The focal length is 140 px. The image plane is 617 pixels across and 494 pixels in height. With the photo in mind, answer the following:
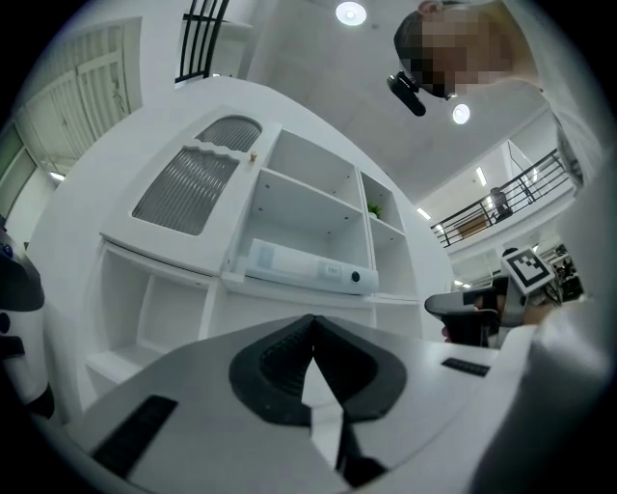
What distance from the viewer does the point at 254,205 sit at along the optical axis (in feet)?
1.706

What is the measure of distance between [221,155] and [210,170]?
0.062 metres

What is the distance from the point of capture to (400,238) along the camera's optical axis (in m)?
0.644

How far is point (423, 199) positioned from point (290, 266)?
4997 millimetres

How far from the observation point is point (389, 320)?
59.4 centimetres

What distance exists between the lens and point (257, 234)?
55.1cm

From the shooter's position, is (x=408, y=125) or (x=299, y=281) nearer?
(x=299, y=281)

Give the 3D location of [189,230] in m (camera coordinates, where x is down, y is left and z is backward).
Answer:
(-0.031, 0.235, -0.236)

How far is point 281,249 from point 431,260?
1.818 m

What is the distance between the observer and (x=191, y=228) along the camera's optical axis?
0.239m

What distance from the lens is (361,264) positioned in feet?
1.546

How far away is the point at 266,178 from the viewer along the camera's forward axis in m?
0.416

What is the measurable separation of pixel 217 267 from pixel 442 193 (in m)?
5.199

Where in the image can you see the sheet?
(317, 386)

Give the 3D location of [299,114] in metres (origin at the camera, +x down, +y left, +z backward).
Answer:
(-1.437, 0.115, -1.262)

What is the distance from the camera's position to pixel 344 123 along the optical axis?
9.786 ft

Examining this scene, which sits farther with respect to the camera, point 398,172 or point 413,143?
point 398,172
